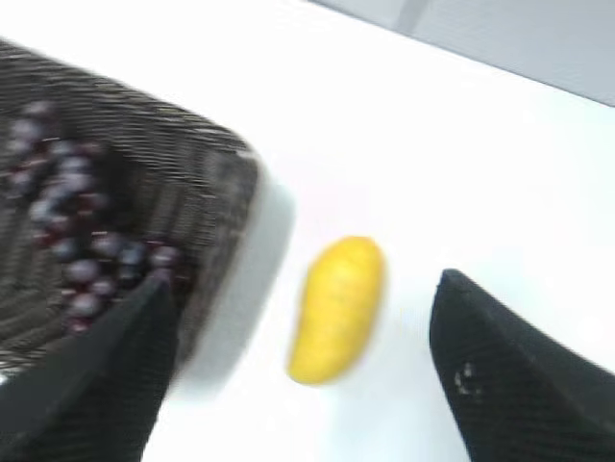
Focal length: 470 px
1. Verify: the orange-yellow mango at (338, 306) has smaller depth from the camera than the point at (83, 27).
yep
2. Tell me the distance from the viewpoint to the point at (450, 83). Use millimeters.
408 millimeters.
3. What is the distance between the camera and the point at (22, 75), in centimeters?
Its depth is about 36.0 centimeters.
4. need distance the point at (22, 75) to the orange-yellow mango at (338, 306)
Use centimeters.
Approximately 29.5 centimeters.
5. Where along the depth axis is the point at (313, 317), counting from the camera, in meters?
0.347 meters, roughly.
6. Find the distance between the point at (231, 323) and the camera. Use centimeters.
Roughly 39.5 centimeters.
